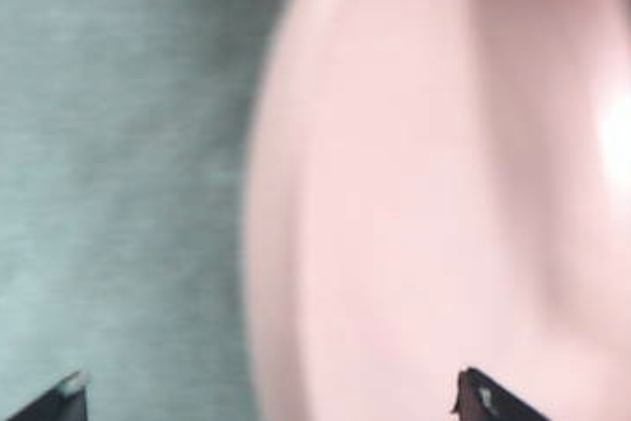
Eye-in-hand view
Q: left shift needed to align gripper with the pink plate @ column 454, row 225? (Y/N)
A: N.
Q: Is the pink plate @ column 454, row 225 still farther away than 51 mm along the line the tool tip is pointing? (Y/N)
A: Y.
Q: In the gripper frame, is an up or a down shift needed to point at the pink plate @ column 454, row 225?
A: Down.
